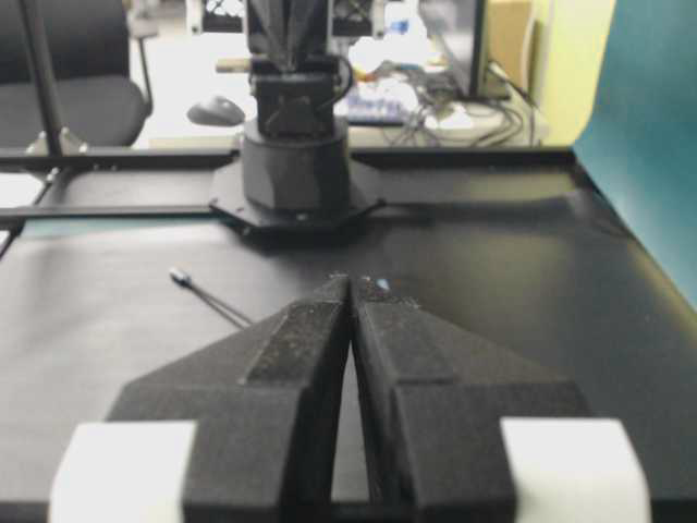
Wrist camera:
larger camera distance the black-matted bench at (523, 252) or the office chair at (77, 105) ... the office chair
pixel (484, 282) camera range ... 67.8cm
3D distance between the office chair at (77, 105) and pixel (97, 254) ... 156.9cm
